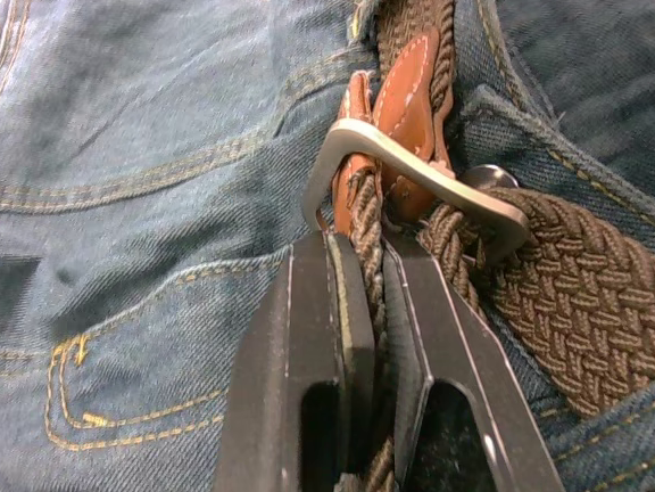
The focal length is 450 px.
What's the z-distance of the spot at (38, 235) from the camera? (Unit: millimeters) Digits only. 151
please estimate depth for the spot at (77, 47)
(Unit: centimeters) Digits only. 19
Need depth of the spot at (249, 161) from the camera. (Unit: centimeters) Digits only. 12
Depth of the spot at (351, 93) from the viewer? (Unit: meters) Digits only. 0.10
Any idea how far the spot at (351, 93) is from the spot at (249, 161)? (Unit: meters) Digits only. 0.04
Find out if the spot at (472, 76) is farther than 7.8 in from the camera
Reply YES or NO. NO
